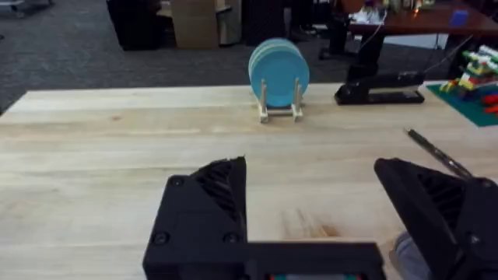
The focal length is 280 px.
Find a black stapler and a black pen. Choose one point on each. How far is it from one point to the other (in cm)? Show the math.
Black stapler: at (387, 89), depth ≈ 59.4 cm
Black pen: at (457, 168), depth ≈ 44.6 cm
Offset in the image plane ≈ 15.7 cm
Depth offset = 59.4 - 44.6 = 14.8 cm
Straight-line distance = √(offset in the image plane² + depth offset²) = √(15.7² + 14.8²) = 21.6 cm
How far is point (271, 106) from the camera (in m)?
0.587
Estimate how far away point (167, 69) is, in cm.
278.5
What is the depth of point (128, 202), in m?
0.413
